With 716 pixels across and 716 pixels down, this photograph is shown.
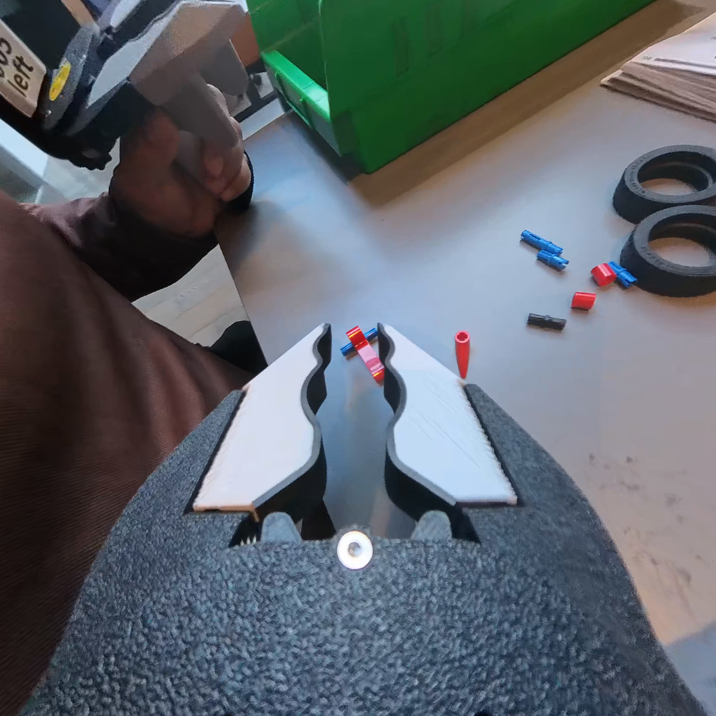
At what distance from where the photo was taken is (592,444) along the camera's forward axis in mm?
121

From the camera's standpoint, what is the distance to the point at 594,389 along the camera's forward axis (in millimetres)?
130

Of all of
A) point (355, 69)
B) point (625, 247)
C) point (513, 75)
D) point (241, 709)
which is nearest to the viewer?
point (241, 709)

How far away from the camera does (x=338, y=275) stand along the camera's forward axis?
0.677 feet

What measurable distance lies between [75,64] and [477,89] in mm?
262

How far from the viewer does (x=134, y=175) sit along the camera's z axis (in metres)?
0.217

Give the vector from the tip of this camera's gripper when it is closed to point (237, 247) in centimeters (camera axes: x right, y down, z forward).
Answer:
(-10.3, -8.1, 10.5)

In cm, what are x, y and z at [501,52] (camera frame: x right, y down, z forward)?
(10.1, -21.5, 21.2)

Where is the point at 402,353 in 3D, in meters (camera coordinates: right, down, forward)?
(0.017, -0.002, 0.112)

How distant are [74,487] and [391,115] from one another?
0.926ft

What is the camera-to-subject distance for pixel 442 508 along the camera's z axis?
6.5 centimetres

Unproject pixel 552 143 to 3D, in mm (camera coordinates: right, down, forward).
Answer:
(129, -143, 200)

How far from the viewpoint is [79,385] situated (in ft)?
0.470

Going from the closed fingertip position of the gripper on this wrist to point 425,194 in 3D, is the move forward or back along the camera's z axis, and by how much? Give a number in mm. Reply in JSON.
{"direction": "forward", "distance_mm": 63}

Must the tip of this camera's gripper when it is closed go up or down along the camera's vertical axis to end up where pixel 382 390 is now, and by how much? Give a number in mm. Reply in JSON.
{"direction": "down", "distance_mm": 31}

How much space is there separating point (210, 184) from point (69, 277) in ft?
0.394

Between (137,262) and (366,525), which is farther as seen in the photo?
(137,262)

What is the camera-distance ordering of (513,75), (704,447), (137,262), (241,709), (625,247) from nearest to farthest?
(241,709) → (704,447) → (625,247) → (513,75) → (137,262)

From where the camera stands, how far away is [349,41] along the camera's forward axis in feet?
0.558

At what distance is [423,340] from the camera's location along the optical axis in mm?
165

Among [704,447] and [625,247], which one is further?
[625,247]

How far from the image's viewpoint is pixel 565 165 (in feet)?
0.618

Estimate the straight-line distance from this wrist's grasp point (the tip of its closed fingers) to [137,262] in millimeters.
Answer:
251

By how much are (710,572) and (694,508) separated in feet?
0.062

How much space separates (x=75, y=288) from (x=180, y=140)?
127mm

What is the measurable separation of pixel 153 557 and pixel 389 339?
0.094 metres

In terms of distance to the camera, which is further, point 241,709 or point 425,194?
point 425,194
